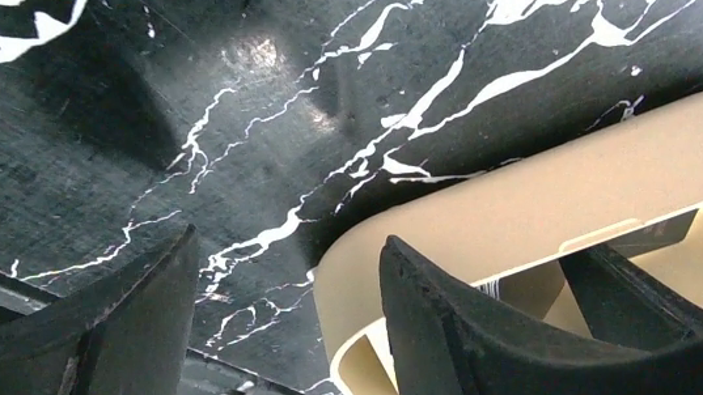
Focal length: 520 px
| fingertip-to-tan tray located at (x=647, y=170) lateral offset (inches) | right by 4 |
